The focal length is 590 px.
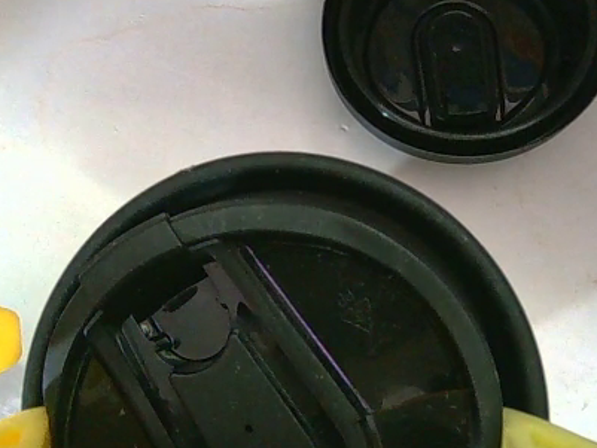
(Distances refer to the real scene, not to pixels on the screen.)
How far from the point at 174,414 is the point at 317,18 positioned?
6.64 inches

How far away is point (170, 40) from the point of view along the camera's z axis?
0.217 meters

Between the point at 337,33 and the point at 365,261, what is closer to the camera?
the point at 365,261

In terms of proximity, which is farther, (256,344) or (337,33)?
(337,33)

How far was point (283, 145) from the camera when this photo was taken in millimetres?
211

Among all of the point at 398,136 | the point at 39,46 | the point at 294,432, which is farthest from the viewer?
the point at 39,46

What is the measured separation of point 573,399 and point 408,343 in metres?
0.142

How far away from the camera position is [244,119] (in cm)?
21.2

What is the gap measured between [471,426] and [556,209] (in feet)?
0.455

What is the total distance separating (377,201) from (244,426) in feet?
0.131

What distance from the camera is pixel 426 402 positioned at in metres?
0.082

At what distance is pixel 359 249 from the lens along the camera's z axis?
0.271 ft

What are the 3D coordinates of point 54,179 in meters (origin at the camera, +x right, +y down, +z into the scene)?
(-0.092, -0.017, 0.216)

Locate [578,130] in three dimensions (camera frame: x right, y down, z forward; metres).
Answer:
(0.094, -0.032, 0.203)

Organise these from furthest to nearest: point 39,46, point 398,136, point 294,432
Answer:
point 39,46 → point 398,136 → point 294,432

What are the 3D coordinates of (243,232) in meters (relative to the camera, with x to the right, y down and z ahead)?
(-0.008, 0.001, 0.083)

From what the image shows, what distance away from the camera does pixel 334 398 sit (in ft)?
0.262

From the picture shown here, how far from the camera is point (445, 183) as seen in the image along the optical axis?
0.205 metres

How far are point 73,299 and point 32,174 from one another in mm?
154

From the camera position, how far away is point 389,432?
0.081 meters

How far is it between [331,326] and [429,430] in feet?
0.065

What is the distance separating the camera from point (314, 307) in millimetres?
82

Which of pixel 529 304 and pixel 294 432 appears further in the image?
pixel 529 304
